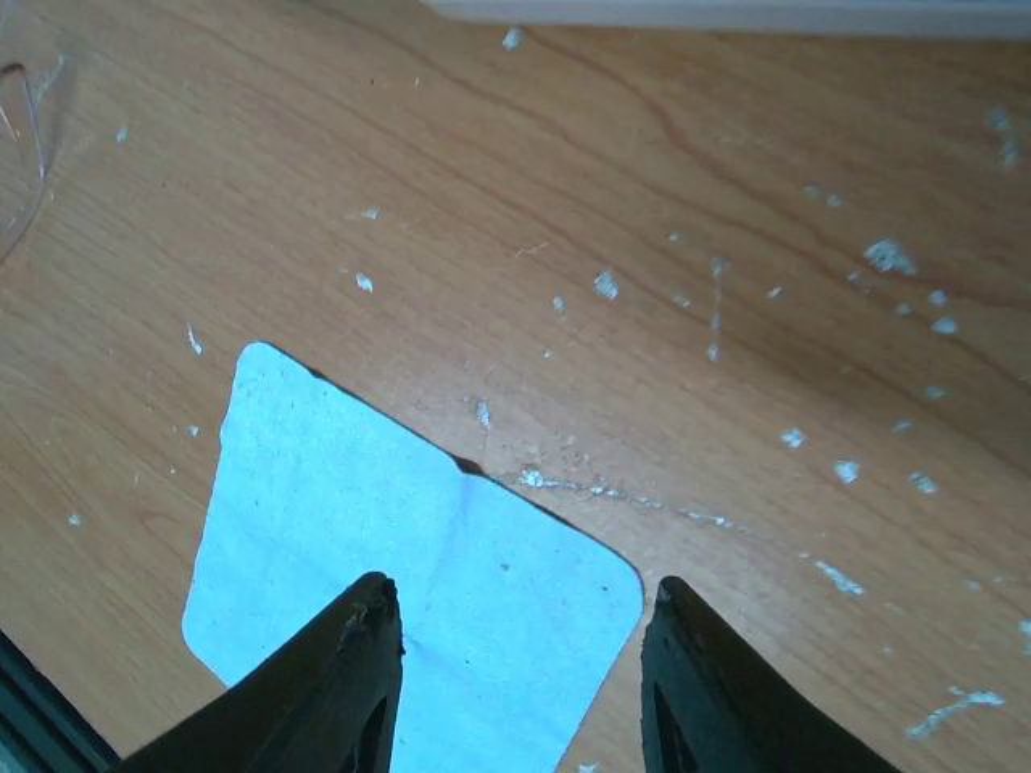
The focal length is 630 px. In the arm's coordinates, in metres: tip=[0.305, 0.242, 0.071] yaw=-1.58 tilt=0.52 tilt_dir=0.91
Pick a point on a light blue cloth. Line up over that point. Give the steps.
Light blue cloth: pixel (521, 611)
Spot straight below the gripper: (633, 476)
Gap right in the image ≈ -0.030 m
Gap up in the image ≈ -0.042 m
Image right, in the arm's axes = (cos(yaw), sin(yaw)) = (cos(-1.58), sin(-1.58)) = (-0.009, -1.000)
Image up, in the arm's axes = (-sin(yaw), cos(yaw)) = (1.000, -0.009)
Move = gap right × image right + gap up × image up = -0.030 × (-0.009, -1.000) + (-0.042) × (1.000, -0.009) = (-0.042, 0.030) m
Goal = tip + move = (0.305, 0.242) + (-0.042, 0.030) = (0.263, 0.272) m
Distance to move = √((-0.042)² + 0.030²) = 0.052 m
Lined up already (within 0.02 m)? 0.052 ≥ 0.02, so no
